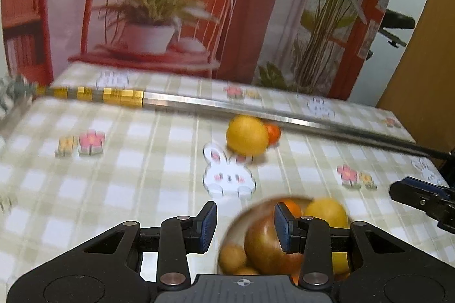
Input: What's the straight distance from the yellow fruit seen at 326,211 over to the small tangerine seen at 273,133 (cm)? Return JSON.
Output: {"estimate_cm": 17.2}
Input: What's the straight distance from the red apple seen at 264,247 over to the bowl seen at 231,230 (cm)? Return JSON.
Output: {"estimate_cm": 4.8}
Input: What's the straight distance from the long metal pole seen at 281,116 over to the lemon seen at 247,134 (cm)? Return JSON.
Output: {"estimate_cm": 11.1}
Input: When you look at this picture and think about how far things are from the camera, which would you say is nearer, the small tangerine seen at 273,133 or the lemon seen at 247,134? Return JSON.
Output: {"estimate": "lemon"}
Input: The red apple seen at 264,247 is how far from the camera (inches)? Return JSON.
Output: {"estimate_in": 7.9}
